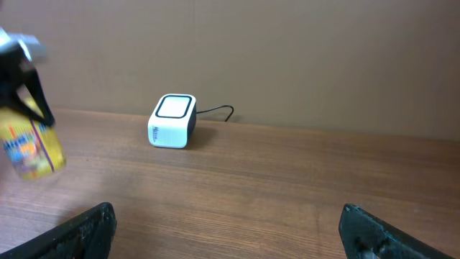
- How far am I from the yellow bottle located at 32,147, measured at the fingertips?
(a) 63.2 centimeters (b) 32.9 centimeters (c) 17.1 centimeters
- b
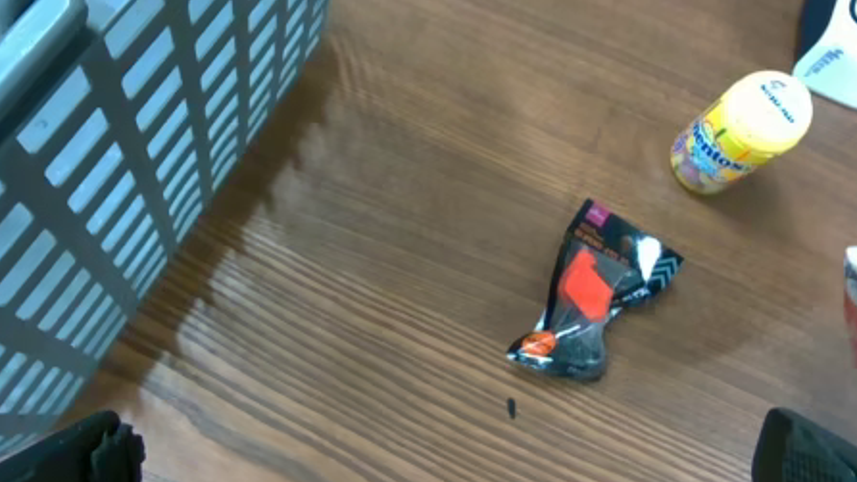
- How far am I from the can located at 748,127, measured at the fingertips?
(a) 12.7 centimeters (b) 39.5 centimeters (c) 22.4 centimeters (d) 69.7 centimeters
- b
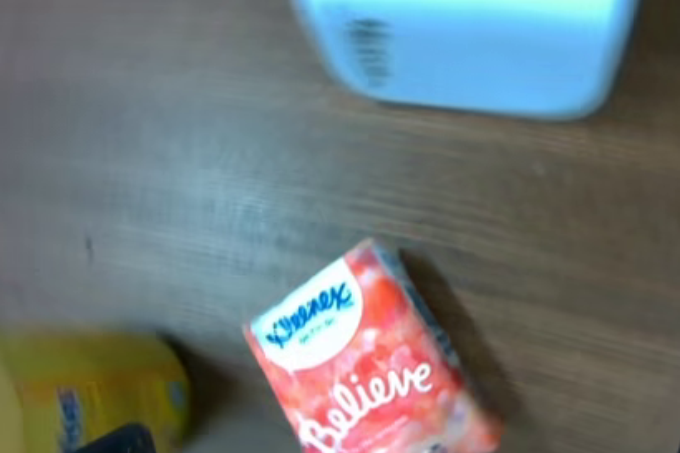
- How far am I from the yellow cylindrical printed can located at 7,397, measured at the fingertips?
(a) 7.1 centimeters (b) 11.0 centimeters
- b
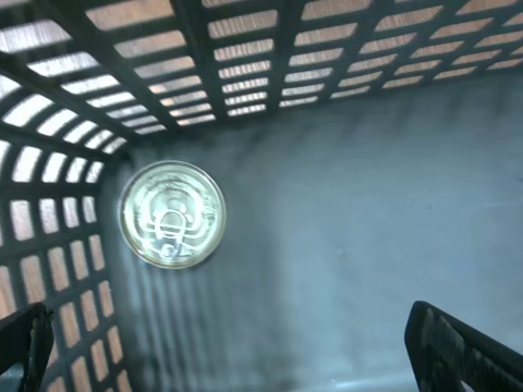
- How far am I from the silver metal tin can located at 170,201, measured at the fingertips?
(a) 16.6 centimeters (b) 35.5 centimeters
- a
